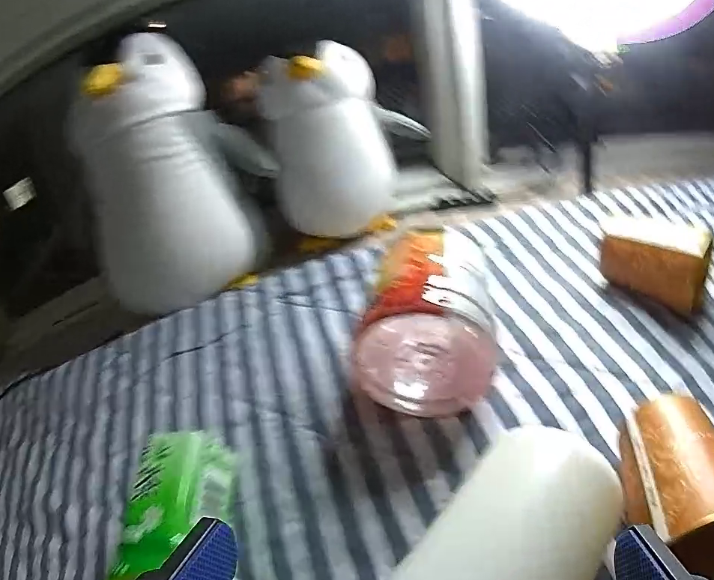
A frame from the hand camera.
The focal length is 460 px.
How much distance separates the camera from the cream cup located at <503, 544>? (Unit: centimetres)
13.7 centimeters.
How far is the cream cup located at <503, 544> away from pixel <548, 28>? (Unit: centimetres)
52.1 centimeters.
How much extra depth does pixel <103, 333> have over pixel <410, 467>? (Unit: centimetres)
21.4 centimeters.
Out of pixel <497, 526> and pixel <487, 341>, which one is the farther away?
Pixel <487, 341>.
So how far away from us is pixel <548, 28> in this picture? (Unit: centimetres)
43.5 centimeters.
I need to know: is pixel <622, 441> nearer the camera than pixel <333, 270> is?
Yes.
